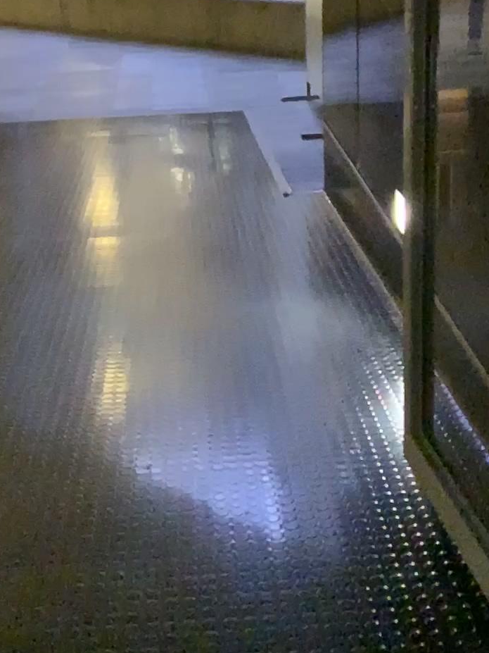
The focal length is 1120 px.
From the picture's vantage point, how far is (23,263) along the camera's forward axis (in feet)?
13.3

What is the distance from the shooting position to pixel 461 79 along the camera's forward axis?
2822mm

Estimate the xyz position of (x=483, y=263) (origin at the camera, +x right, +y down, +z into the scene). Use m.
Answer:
(0.60, -0.16, 2.86)

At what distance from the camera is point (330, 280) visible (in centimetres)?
388

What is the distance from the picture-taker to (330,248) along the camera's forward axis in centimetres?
417

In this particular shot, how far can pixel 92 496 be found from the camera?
2516 millimetres

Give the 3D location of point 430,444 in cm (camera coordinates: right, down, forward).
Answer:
(38, 24, 236)

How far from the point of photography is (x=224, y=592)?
7.06 feet

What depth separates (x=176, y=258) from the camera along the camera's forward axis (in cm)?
411

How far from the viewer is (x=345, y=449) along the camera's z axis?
2.70m

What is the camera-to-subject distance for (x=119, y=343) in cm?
340

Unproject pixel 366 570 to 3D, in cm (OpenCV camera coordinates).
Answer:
(23, 46, 220)
